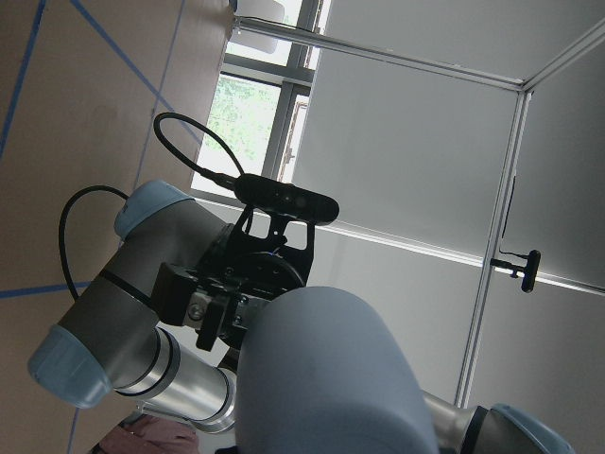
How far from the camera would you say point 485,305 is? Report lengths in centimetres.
127.3 cm
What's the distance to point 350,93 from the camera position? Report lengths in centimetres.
212.3 cm
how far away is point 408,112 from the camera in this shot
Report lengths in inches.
82.9 in
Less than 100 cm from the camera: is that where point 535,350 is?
no
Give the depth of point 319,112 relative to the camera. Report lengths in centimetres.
213.3 cm
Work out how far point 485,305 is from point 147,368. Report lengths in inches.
42.5 in
